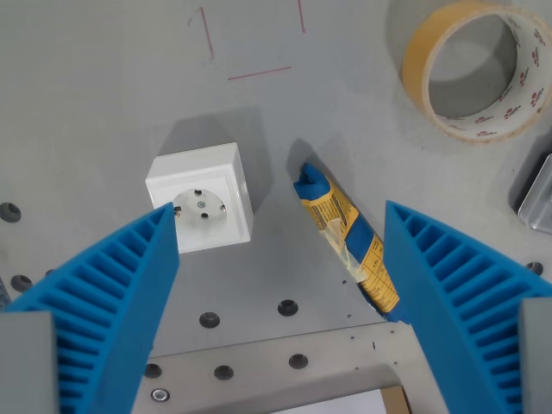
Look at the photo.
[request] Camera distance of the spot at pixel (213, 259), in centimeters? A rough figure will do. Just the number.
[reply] 43
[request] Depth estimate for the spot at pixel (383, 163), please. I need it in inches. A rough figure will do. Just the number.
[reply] 16
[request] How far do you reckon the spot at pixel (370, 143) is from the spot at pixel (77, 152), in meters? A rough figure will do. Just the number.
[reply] 0.22
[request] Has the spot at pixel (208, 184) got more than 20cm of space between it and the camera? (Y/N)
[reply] Y
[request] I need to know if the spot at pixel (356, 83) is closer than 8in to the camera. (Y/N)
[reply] N
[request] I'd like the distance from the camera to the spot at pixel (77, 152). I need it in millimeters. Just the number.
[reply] 389
